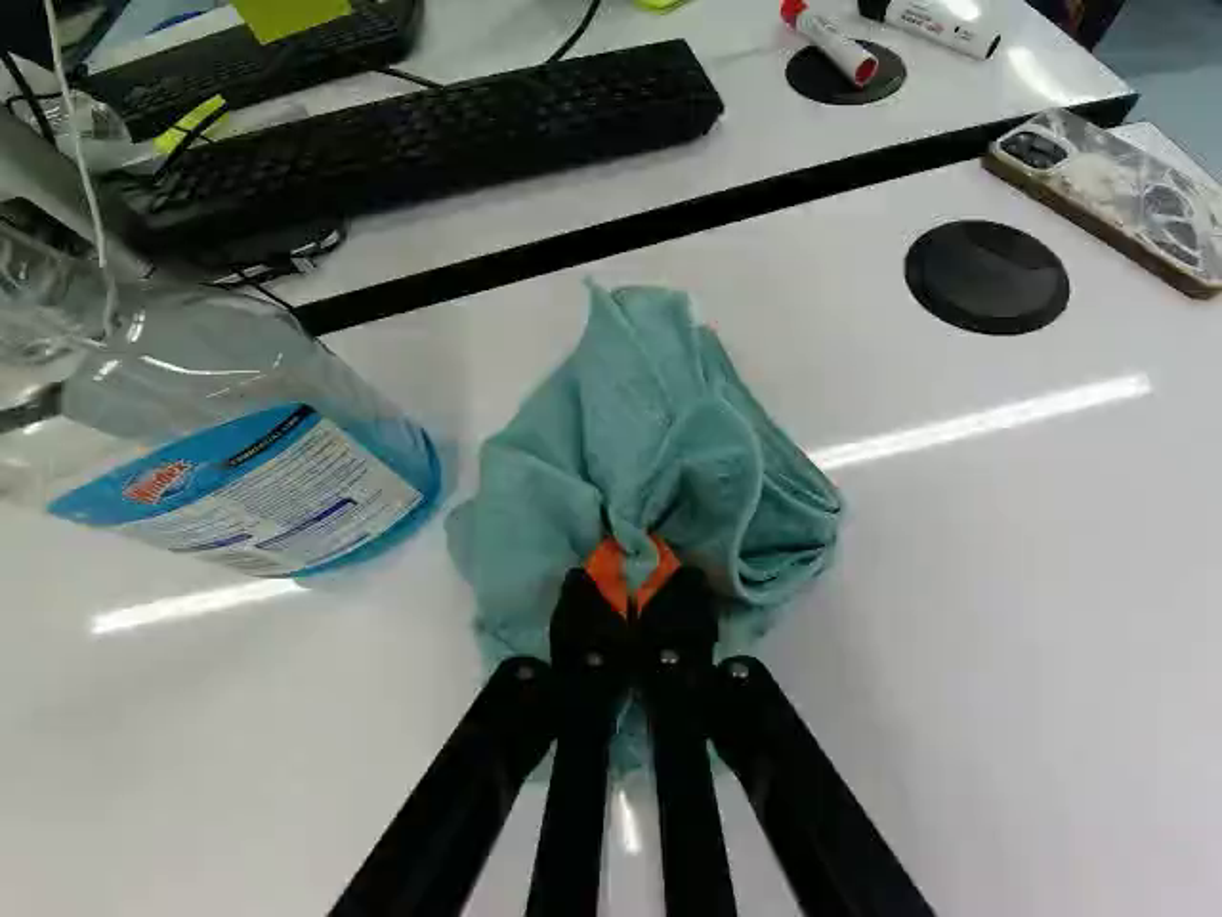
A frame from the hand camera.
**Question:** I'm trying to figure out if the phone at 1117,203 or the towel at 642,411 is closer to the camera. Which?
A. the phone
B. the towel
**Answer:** B.

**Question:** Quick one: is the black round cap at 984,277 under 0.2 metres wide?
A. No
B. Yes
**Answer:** B.

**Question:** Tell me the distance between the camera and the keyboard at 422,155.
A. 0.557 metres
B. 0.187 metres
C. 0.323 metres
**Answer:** C.

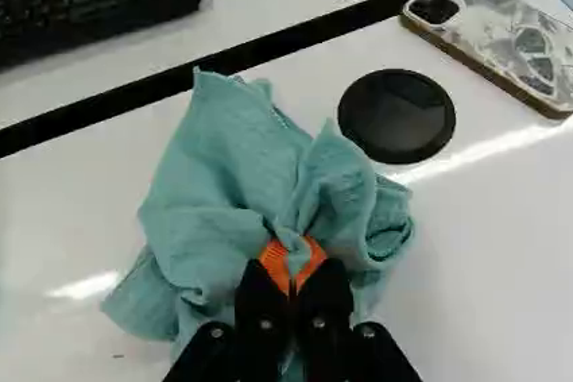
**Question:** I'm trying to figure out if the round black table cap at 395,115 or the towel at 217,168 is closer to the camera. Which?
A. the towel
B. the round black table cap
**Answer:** A.

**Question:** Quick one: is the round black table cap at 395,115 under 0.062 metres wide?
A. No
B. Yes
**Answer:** A.

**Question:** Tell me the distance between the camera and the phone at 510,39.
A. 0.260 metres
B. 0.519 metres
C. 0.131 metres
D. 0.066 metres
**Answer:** A.

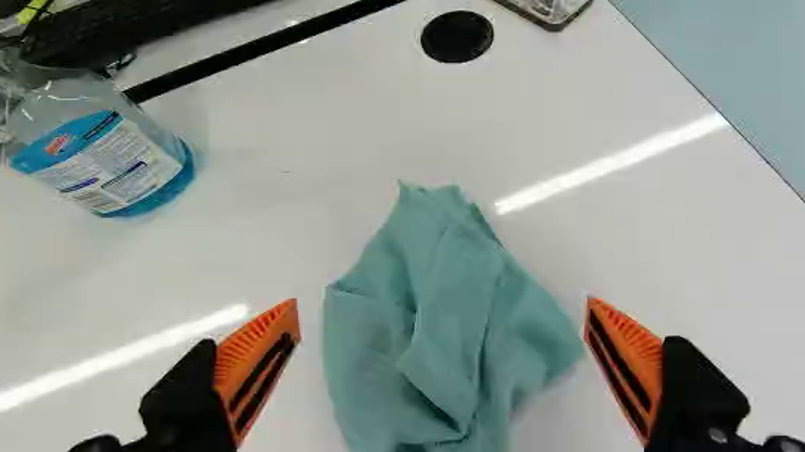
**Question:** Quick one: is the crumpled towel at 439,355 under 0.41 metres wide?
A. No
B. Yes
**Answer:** B.

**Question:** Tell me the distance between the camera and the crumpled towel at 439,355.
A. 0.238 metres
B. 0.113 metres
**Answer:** A.

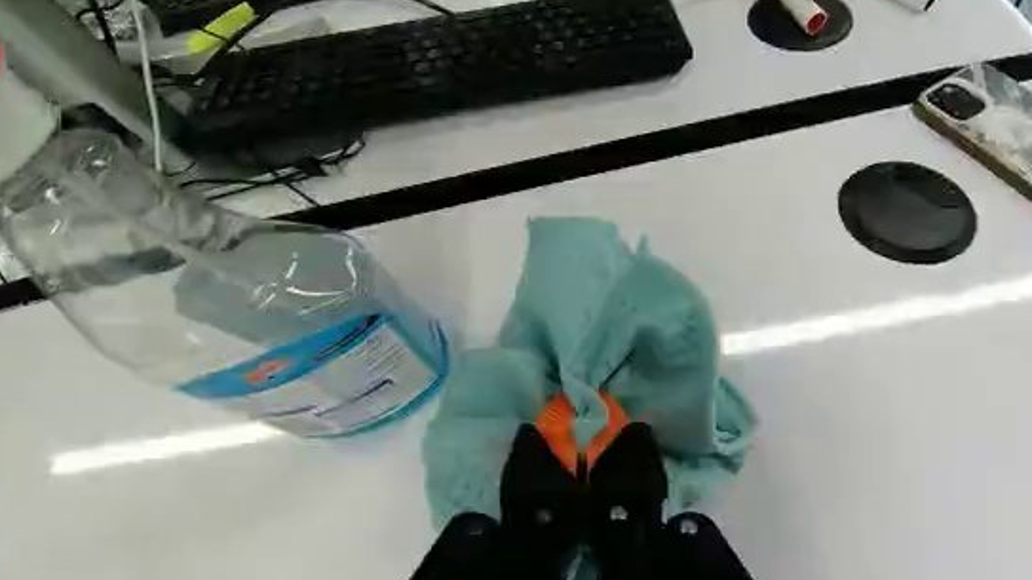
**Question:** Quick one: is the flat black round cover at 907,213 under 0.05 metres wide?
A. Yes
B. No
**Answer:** B.

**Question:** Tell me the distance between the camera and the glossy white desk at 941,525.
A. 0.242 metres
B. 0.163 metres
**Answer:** A.

